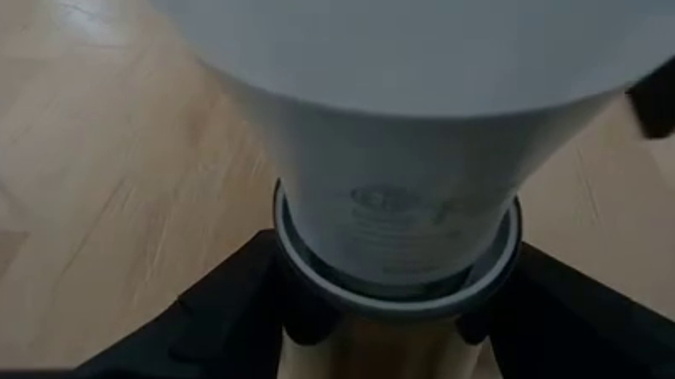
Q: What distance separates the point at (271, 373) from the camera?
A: 3.5 in.
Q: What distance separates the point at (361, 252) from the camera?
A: 2.8 in.
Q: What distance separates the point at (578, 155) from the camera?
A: 8.2 in.
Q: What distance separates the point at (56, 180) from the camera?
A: 7.9 in.
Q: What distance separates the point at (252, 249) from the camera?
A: 3.7 in.
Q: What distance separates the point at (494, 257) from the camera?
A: 3.4 in.
